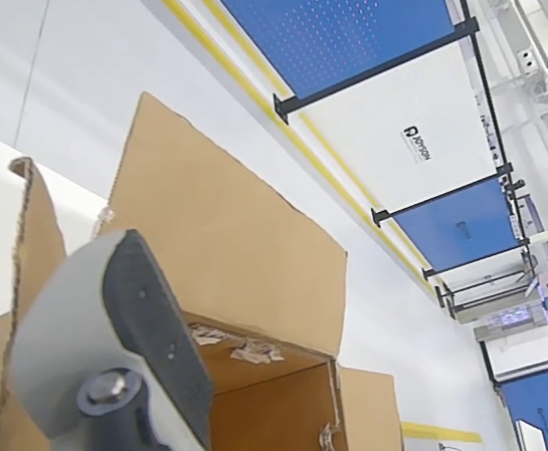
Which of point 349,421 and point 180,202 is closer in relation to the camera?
point 180,202

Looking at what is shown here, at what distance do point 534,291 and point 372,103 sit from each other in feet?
12.14

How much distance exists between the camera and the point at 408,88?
8.573 ft

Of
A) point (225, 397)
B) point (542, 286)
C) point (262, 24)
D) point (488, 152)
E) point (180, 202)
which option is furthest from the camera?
point (542, 286)

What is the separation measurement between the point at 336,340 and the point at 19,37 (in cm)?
128.9

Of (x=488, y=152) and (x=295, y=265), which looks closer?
(x=295, y=265)

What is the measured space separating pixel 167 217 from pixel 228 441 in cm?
30.6

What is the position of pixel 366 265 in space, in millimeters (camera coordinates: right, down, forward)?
(628, 274, 3253)

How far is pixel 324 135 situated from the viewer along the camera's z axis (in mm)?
2965

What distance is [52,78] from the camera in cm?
144.2

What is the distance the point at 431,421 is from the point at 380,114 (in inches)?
90.30

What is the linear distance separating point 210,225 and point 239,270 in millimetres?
45

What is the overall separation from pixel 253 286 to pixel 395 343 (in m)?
3.10

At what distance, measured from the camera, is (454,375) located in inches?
177.36

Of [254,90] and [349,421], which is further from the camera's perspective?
[254,90]

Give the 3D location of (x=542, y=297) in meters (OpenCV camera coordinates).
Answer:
(3.225, 0.878, 5.304)

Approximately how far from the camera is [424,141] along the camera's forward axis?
9.756 ft

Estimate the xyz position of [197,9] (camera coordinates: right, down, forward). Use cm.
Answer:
(-33.2, -95.5, 226.1)

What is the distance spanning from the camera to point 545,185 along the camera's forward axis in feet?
21.56

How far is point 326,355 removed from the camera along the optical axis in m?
0.48

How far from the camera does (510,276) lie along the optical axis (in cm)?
488.7

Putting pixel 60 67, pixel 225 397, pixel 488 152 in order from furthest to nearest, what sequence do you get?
pixel 488 152, pixel 60 67, pixel 225 397

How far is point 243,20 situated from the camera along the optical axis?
7.647 feet
